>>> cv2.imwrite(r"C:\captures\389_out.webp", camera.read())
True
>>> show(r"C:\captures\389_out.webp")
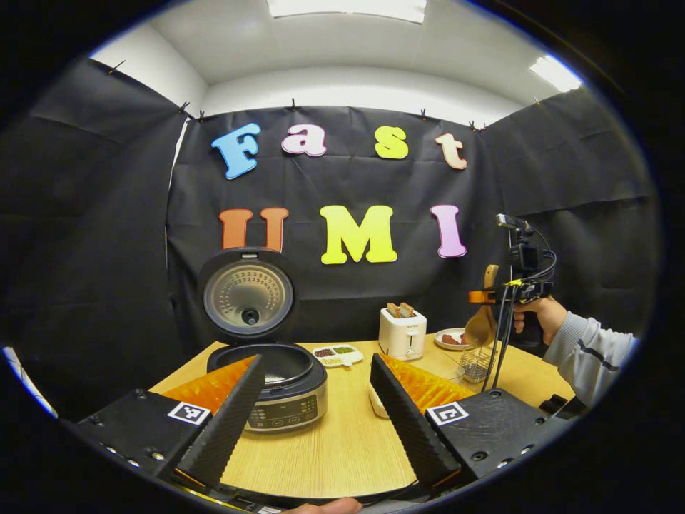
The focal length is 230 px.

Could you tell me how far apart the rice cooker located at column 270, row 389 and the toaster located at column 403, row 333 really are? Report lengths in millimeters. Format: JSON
{"value_mm": 430}
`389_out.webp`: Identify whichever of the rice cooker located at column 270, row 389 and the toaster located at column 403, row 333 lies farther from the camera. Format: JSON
{"value": "toaster"}
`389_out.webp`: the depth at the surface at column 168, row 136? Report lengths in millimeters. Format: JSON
{"value_mm": 705}
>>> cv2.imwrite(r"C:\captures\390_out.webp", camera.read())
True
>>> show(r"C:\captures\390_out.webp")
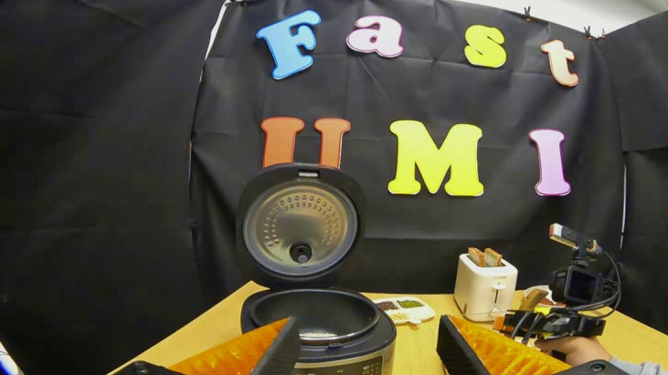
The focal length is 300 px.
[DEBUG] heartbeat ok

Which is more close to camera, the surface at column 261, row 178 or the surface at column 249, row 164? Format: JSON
{"value": "surface at column 261, row 178"}
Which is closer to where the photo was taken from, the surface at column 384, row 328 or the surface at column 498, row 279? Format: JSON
{"value": "surface at column 384, row 328"}
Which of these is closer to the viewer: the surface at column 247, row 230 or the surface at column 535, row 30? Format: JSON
{"value": "surface at column 247, row 230"}
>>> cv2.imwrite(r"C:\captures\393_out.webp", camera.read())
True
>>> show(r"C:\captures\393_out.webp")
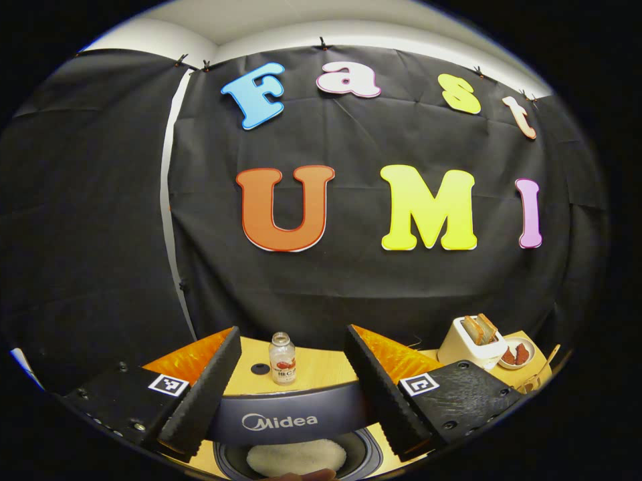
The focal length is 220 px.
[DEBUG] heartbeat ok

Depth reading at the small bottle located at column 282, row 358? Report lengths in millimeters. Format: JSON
{"value_mm": 388}
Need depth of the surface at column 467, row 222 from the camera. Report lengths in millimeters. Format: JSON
{"value_mm": 540}
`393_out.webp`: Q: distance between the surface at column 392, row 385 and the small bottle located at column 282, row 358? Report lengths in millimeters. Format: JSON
{"value_mm": 398}
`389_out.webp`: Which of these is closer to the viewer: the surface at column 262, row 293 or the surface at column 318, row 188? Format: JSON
{"value": "surface at column 262, row 293"}
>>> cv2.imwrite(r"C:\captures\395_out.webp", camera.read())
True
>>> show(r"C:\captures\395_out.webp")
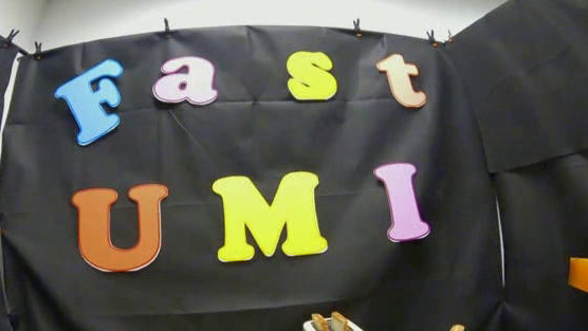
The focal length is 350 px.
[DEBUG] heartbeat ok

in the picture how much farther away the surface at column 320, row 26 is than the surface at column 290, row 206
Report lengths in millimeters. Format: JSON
{"value_mm": 299}
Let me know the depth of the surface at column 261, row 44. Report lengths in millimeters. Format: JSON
{"value_mm": 1194}
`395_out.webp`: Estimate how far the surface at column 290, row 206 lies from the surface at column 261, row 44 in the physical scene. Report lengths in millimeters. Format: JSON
{"value_mm": 690}
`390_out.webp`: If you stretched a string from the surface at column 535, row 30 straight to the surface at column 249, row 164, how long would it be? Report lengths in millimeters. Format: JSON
{"value_mm": 1328}
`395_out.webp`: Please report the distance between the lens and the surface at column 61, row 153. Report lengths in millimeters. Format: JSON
{"value_mm": 901}
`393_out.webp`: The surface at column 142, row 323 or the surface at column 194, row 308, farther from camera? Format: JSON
{"value": "surface at column 194, row 308"}
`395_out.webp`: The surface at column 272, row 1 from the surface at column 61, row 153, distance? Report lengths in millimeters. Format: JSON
{"value_mm": 1131}
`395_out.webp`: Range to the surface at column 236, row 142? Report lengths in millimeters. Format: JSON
{"value_mm": 1031}
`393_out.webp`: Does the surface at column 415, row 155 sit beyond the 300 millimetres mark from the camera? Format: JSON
{"value": true}
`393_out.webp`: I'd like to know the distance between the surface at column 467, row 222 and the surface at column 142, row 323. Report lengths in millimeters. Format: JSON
{"value_mm": 1115}
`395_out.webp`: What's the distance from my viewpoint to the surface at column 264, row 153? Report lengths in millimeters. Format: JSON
{"value_mm": 1034}
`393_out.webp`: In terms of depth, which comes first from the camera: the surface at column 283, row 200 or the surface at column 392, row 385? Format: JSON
{"value": "surface at column 392, row 385"}
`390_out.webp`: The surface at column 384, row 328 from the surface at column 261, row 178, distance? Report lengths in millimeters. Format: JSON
{"value_mm": 293}
